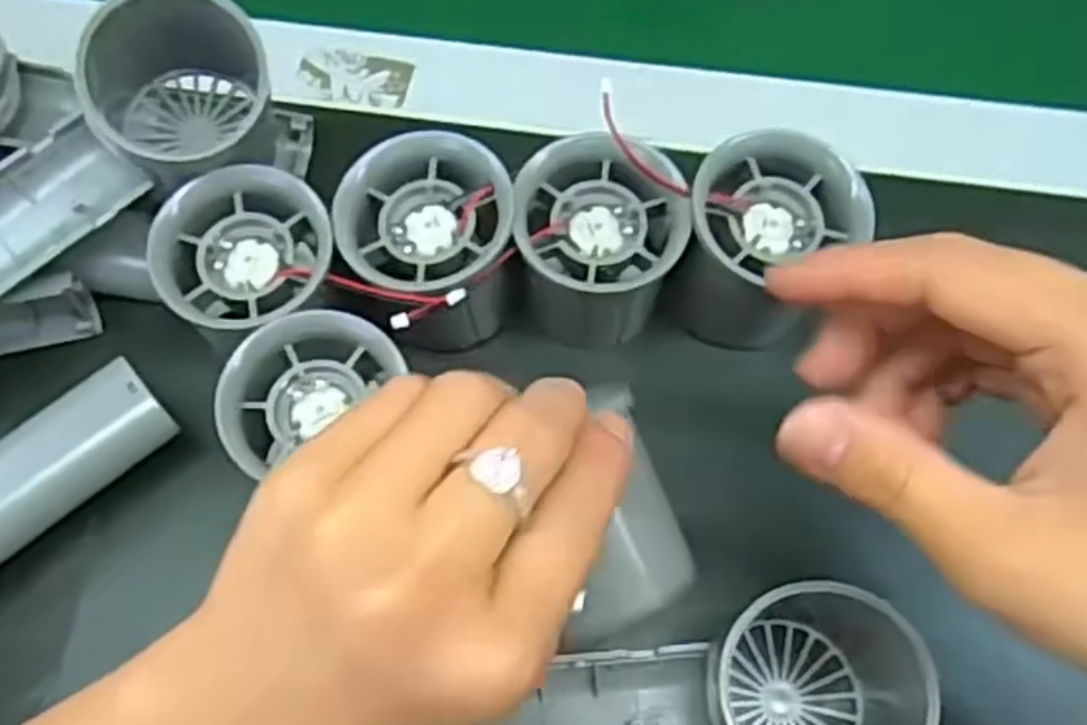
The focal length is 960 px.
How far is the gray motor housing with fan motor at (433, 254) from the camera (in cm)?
31.5
